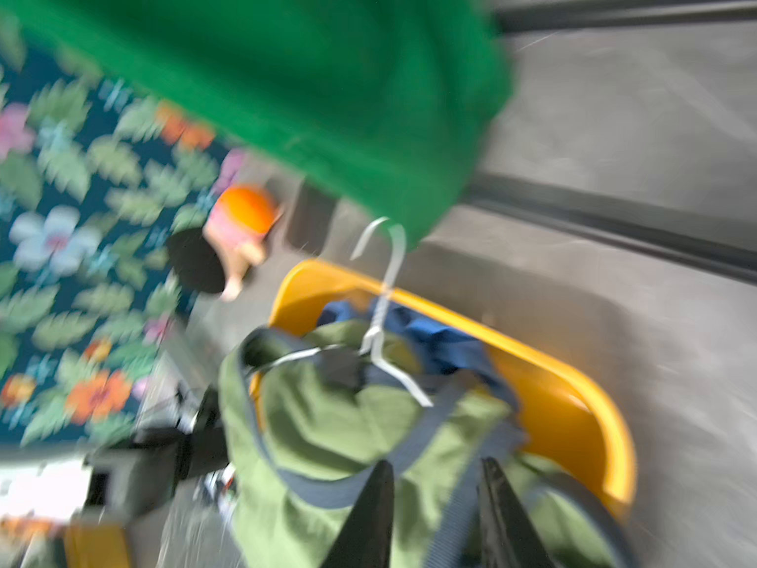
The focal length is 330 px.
How far must I push the gripper forward so the fingertips line up with the yellow basket at pixel column 570, row 418? Tell me briefly. Roughly 12.8 cm ahead of the tips.
Estimate the left/right move needed to align the gripper with the yellow basket at pixel column 570, row 418. Tell me briefly. Close to 11.0 cm right.
